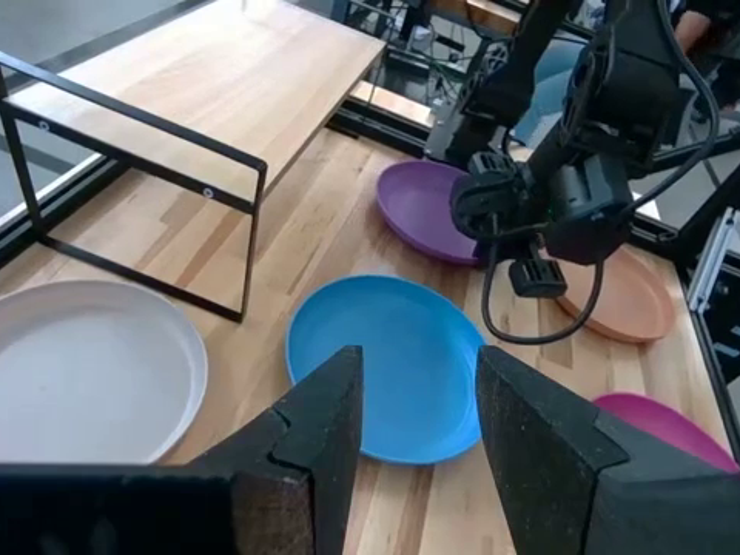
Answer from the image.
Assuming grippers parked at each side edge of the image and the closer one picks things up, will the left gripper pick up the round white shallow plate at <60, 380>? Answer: yes
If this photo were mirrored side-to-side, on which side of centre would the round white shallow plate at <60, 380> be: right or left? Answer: right
